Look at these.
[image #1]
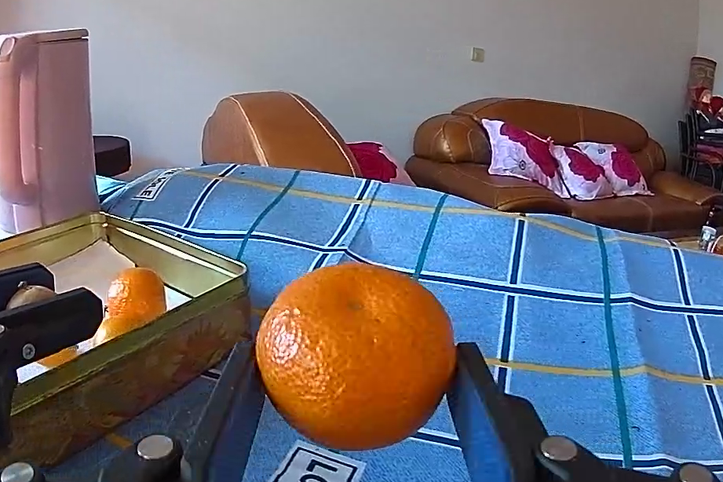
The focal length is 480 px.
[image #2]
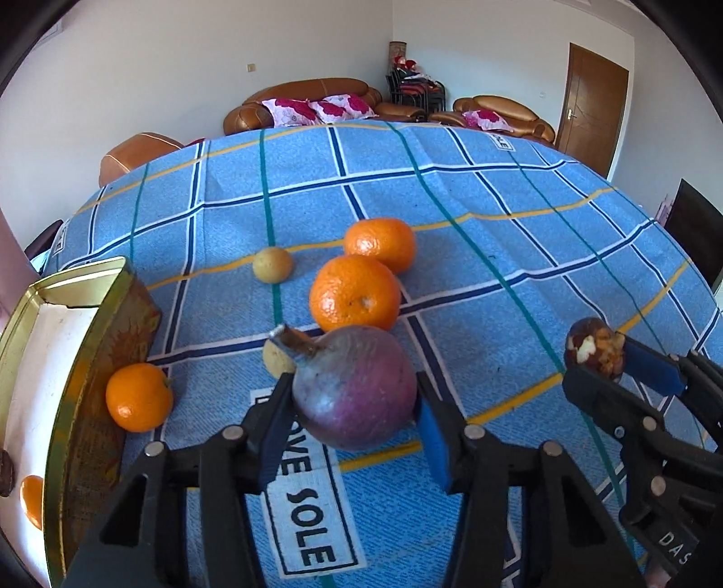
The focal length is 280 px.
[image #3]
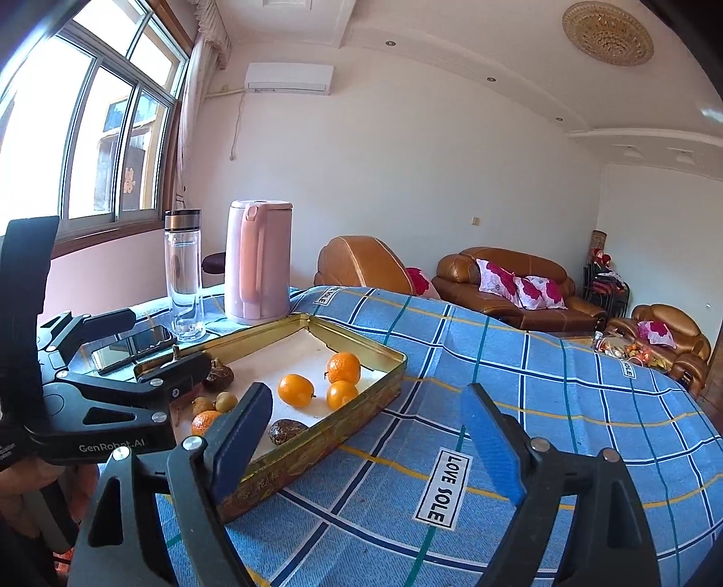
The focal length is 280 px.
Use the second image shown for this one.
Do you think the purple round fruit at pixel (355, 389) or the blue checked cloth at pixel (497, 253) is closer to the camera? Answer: The purple round fruit.
